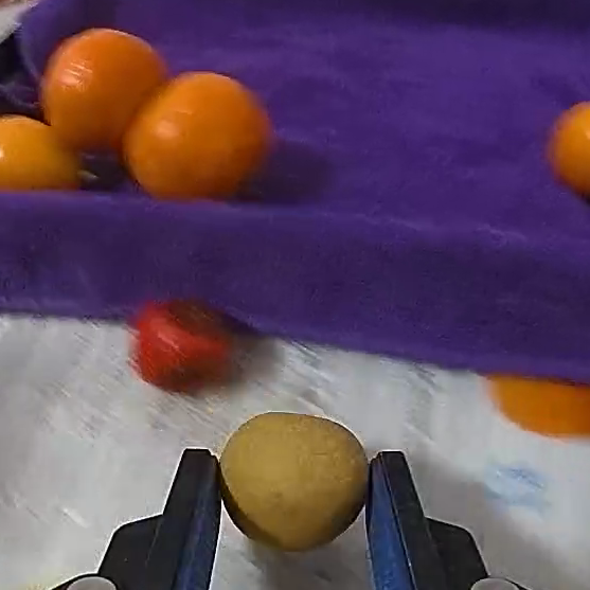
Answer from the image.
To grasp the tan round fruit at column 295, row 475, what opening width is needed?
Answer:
I'd estimate 2.6 centimetres.
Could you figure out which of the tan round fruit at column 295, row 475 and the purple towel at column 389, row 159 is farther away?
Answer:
The purple towel, by depth.
